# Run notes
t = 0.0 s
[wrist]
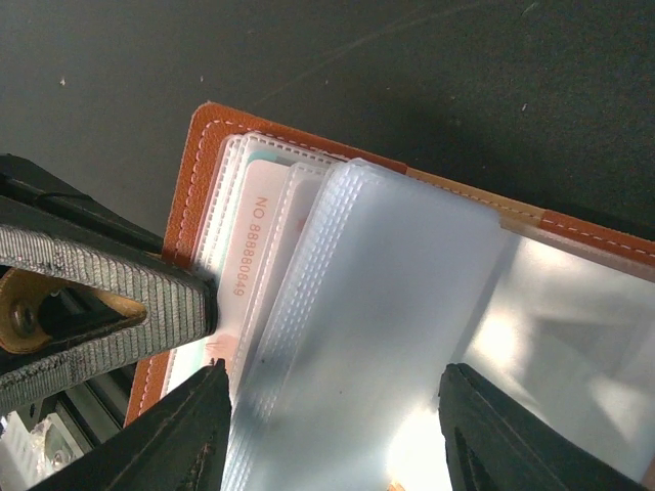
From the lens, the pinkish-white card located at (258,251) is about 9.8 centimetres away.
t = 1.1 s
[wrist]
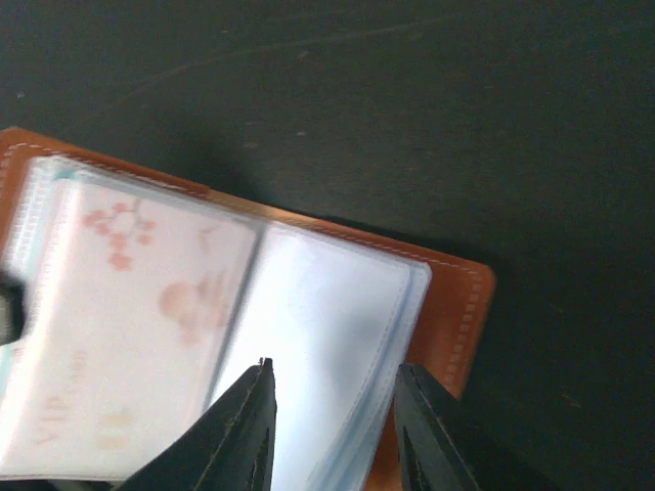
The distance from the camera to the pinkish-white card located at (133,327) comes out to 11.1 centimetres.
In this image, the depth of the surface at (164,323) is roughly 11.7 centimetres.
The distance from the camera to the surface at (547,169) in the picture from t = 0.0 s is 11.2 centimetres.
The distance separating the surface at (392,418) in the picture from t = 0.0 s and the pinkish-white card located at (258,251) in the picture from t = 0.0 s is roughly 5.7 centimetres.
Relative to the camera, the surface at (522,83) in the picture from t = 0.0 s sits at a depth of 11.6 centimetres.
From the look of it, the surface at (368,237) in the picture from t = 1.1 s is 13.0 centimetres from the camera.
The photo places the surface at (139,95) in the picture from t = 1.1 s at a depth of 16.8 centimetres.
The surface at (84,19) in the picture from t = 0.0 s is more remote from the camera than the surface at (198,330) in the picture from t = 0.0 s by 16.8 centimetres.
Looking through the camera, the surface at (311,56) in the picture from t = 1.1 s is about 14.3 centimetres away.
